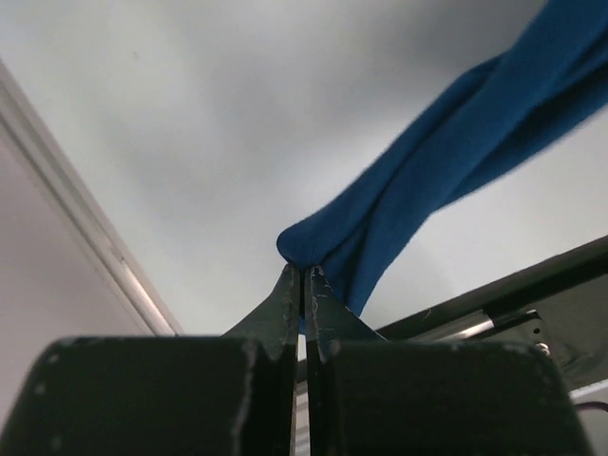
- does the spot at (361, 95) exceed 70 cm in distance from the camera
(Y/N)
- N
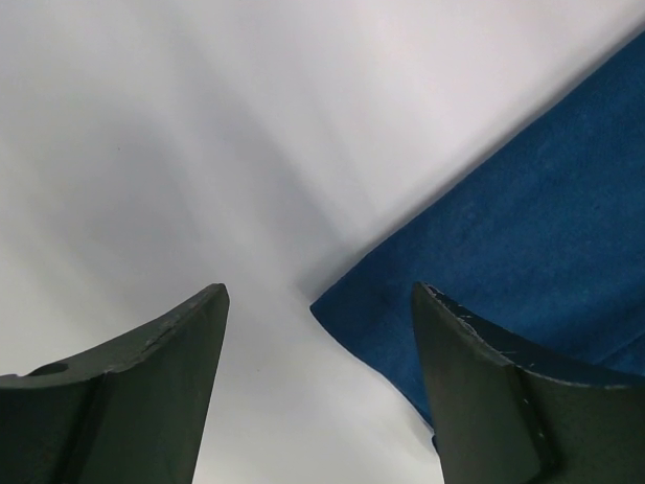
- does the spot at (87, 394) exceed 15 cm in distance from the camera
(Y/N)
- N
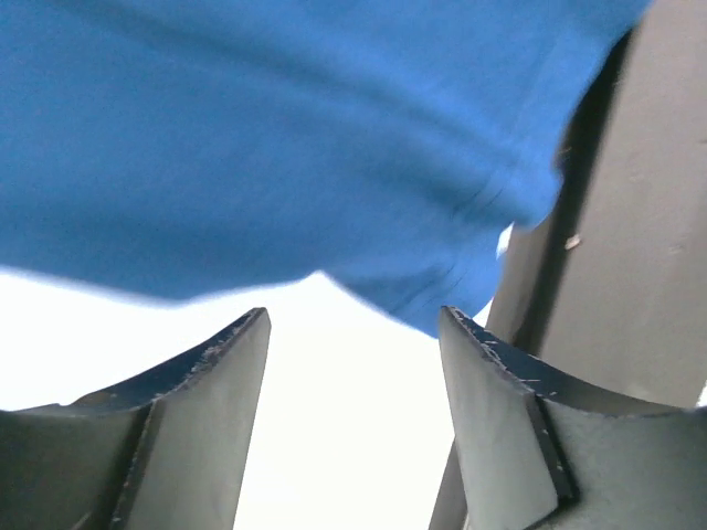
- does the spot at (634, 182) exceed 10 cm in distance from the camera
(Y/N)
- Y
